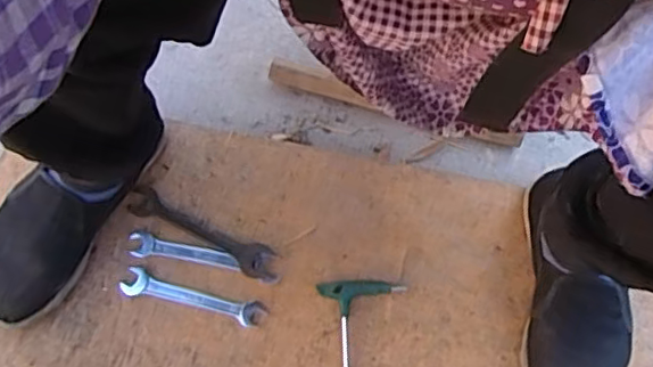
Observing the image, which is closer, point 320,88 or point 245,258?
point 245,258

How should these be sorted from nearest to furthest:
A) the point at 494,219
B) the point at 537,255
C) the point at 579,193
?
the point at 579,193 → the point at 537,255 → the point at 494,219

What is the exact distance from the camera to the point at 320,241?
701mm

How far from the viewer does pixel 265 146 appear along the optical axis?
74.1cm

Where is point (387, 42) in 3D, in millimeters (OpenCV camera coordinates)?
(39, -91, 427)

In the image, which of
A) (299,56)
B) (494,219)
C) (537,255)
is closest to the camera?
(537,255)

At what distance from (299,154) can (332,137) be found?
5.0cm

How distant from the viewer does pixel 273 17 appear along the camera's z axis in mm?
813

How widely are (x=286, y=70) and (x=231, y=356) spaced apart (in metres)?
0.32

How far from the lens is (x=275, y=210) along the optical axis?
2.332 feet

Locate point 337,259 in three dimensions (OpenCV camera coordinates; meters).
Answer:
(0.011, 0.079, 0.695)

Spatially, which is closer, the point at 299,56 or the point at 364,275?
the point at 364,275

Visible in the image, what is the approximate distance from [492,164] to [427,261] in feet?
0.49

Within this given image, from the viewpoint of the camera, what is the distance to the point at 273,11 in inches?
32.09

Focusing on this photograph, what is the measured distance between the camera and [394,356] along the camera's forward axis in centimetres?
66.8

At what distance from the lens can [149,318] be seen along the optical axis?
669 mm

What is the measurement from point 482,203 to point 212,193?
295 mm

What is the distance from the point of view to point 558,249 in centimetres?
62.0

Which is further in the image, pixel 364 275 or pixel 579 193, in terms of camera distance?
pixel 364 275

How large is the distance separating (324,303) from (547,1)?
437mm

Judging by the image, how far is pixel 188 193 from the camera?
0.71m

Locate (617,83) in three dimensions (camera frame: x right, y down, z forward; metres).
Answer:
(0.146, -0.050, 0.333)

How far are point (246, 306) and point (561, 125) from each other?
34.7 cm
